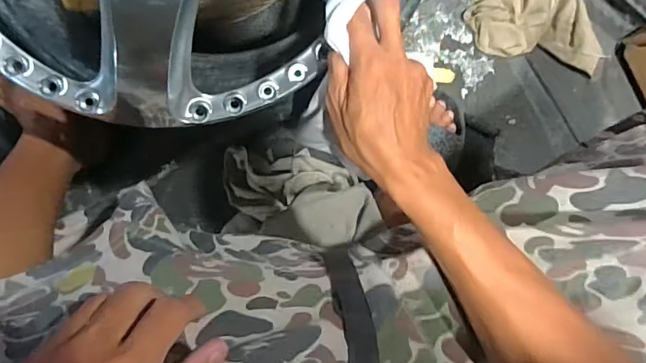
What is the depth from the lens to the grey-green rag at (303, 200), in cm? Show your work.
Edge pixels: (223, 179), (378, 207)
Actual span across the line of sight ≈ 21.2 cm
Span in the image = √((378 − 223)² + (207 − 179)²) = 158 px
Focal length ≈ 480 px
Depth = focal length × actual span / span in the image = 480 × 21.2 / 158 = 64.4 cm
